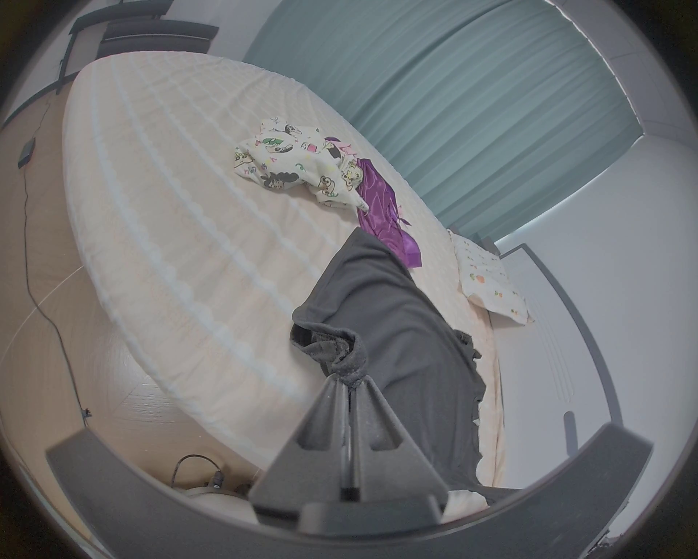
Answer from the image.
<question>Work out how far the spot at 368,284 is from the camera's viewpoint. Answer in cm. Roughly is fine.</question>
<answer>Approx. 33 centimeters</answer>
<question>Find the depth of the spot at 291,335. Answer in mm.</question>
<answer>Approx. 202 millimeters</answer>
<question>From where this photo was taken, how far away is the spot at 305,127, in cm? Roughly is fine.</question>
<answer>Approx. 38 centimeters</answer>
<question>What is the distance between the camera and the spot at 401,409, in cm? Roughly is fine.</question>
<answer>Approx. 25 centimeters</answer>
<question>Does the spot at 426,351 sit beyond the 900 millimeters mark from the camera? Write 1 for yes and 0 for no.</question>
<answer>0</answer>
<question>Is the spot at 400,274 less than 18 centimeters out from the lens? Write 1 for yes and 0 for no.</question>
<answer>0</answer>
